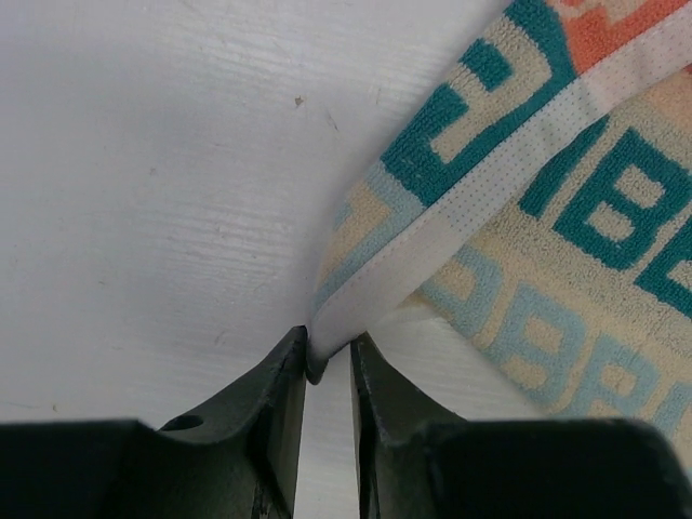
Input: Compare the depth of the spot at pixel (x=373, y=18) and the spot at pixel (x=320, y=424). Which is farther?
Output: the spot at pixel (x=320, y=424)
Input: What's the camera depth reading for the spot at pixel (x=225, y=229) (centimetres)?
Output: approx. 14.7 centimetres
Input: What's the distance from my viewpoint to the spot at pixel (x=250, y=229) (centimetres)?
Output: approx. 14.7 centimetres
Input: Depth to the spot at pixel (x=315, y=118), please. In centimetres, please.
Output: approx. 13.6 centimetres
